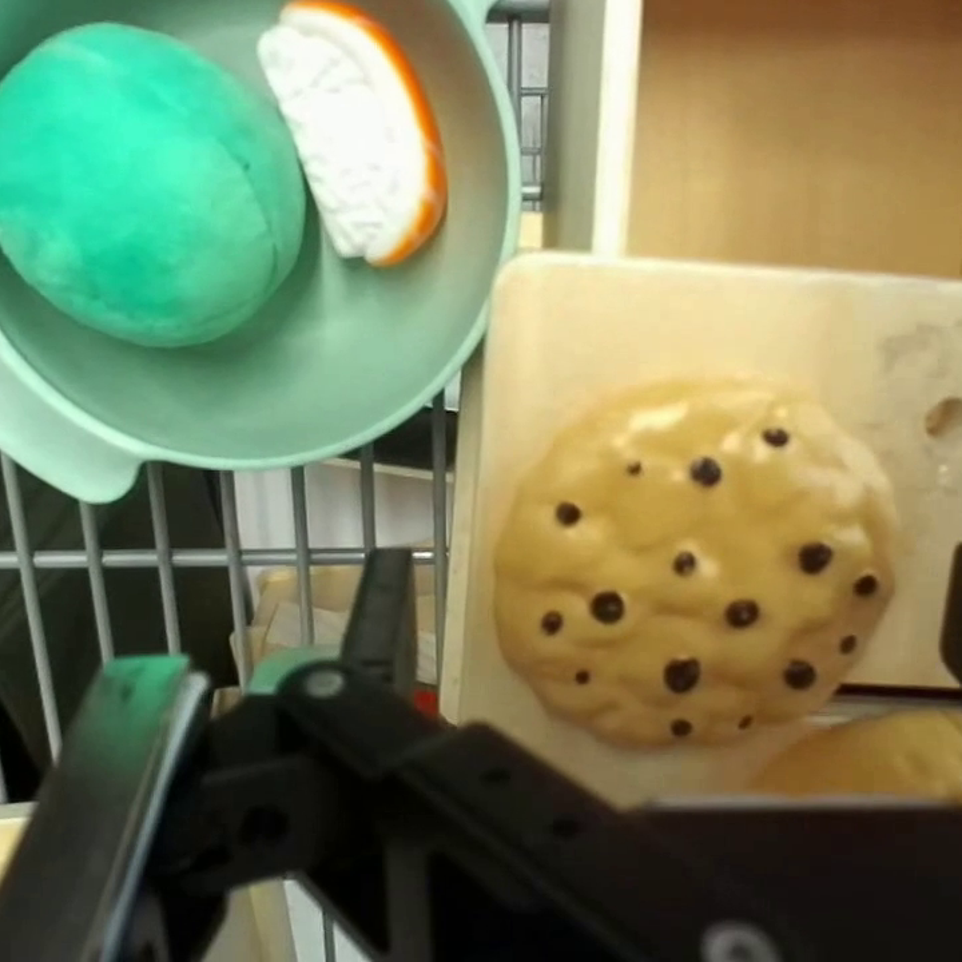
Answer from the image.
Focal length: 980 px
Measured horizontally, which side edge of the photo is a shorter distance from the cookie at column 691, row 556: left or right? right
If you swept your gaze across the photo from one side edge to the other, which edge, left or right, should you start from to reach the green bowl at column 270, row 398 as late as possible? right
